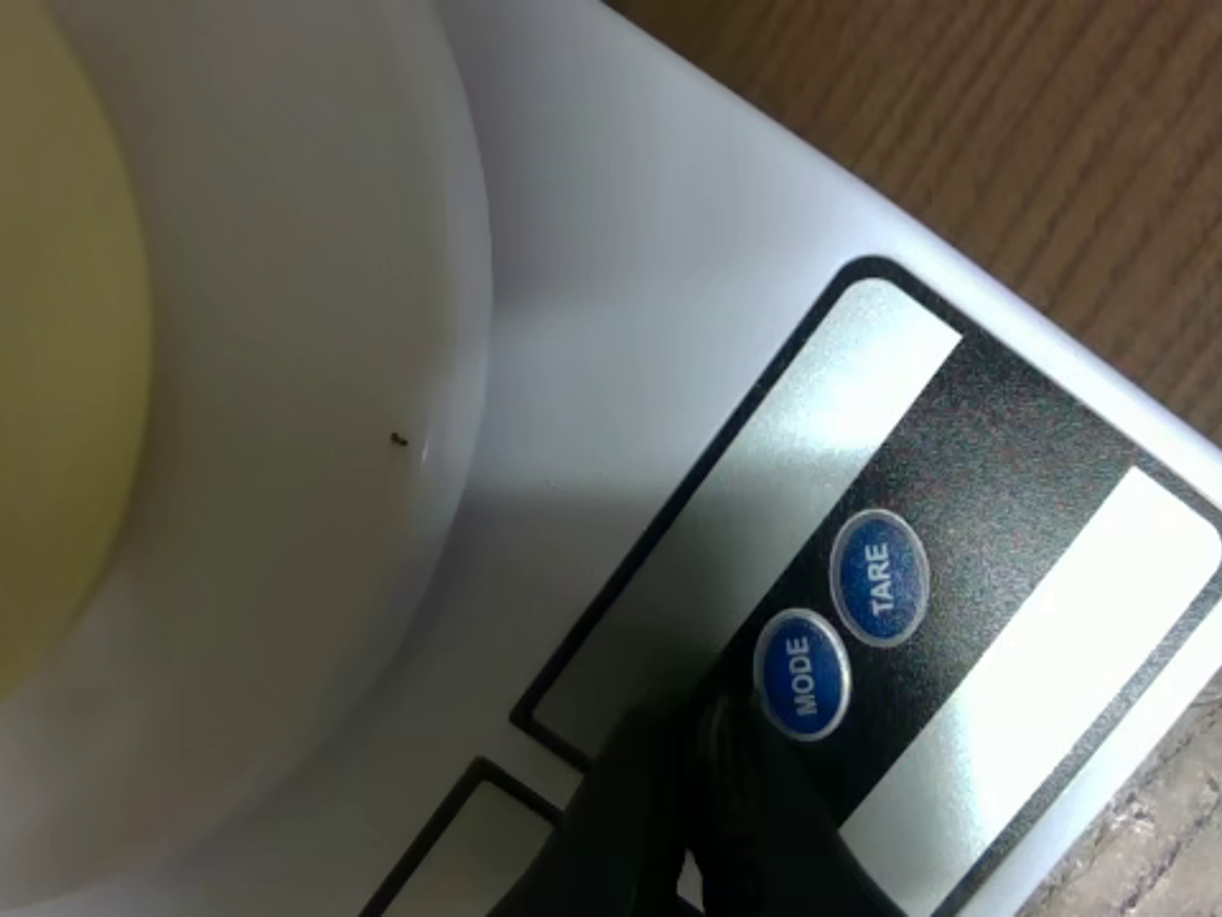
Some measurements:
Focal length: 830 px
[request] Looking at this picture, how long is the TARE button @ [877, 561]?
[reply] I'd put the TARE button @ [877, 561] at 1.5cm.
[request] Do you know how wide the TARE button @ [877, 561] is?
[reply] Probably around 1.1cm.
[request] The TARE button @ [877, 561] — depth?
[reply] 9.3cm or so.
